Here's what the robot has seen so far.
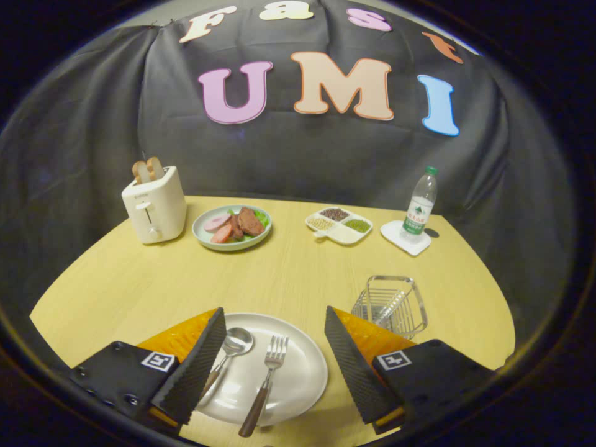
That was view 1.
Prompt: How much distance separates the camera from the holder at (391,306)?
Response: Approximately 29 centimetres.

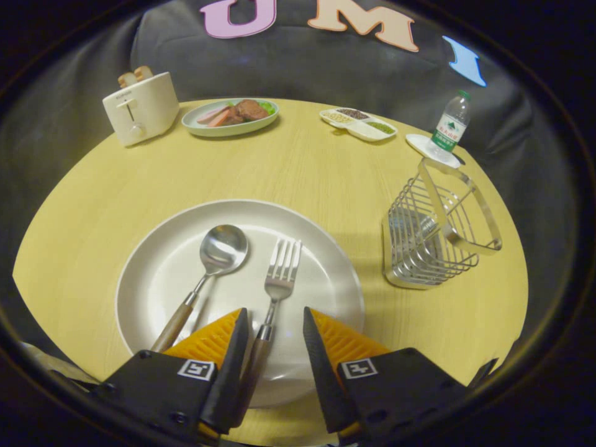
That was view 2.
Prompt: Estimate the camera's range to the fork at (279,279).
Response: Approximately 18 centimetres.

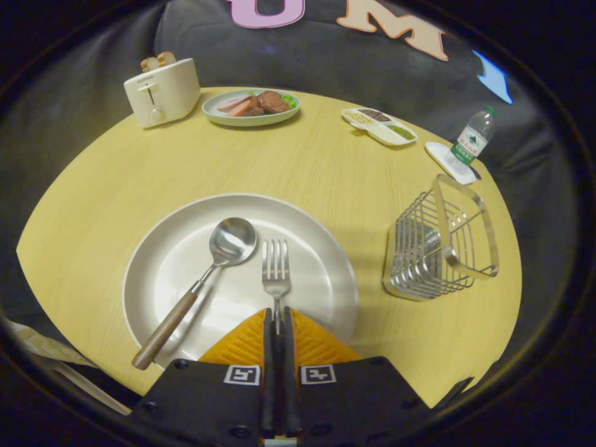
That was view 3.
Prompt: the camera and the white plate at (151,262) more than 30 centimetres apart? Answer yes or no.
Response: No.

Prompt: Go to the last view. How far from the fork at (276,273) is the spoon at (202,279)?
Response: Approximately 7 centimetres.

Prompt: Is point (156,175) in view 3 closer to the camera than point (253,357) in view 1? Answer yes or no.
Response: No.

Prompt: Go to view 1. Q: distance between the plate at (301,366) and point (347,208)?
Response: Approximately 56 centimetres.

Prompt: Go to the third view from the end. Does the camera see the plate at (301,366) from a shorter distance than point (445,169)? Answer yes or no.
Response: Yes.

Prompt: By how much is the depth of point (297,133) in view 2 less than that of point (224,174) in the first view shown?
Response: 37 centimetres.

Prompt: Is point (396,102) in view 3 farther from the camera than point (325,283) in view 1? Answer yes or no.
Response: Yes.

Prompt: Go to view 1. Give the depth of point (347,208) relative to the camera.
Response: Approximately 67 centimetres.

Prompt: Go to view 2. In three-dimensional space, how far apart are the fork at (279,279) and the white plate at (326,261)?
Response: Approximately 5 centimetres.

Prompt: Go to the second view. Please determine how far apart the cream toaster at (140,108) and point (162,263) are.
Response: Approximately 37 centimetres.

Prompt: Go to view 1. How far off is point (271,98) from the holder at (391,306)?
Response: Approximately 73 centimetres.

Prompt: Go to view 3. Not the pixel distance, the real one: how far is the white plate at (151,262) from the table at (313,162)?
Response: Approximately 27 centimetres.

